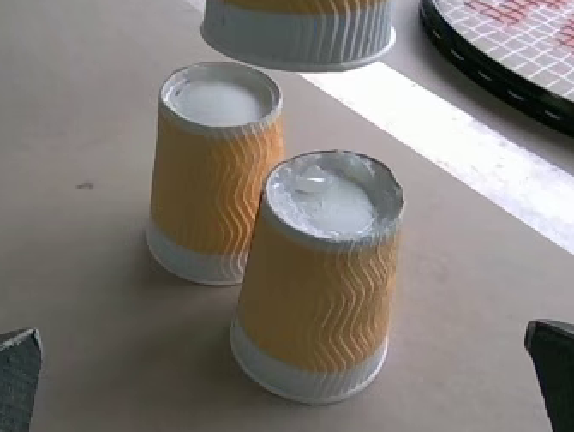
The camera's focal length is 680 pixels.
| farther from viewpoint pixel x=153, y=309 vs pixel x=83, y=162 | pixel x=83, y=162 |
| depth to pixel x=244, y=228 (inches) | 12.4 |
| closest to lens, pixel x=557, y=312 or pixel x=454, y=199 | pixel x=557, y=312 |
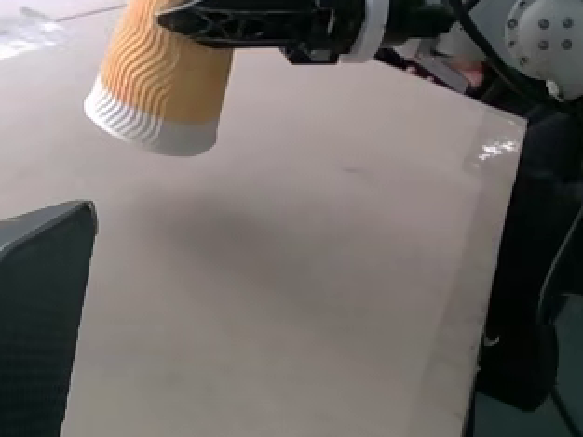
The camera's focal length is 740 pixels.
| depth to pixel x=254, y=36 (inches) | 13.7 |
| closest to lens, pixel x=133, y=194 or pixel x=382, y=361 | pixel x=382, y=361 |
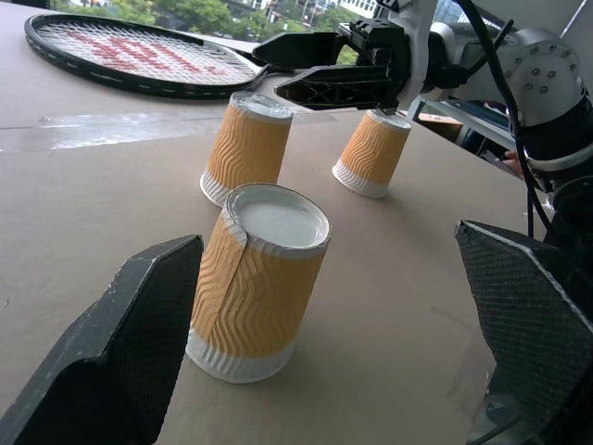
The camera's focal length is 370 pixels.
| depth to pixel x=273, y=359 (inches) | 7.4 |
| closest to lens, pixel x=398, y=106 or pixel x=329, y=417 | pixel x=329, y=417 |
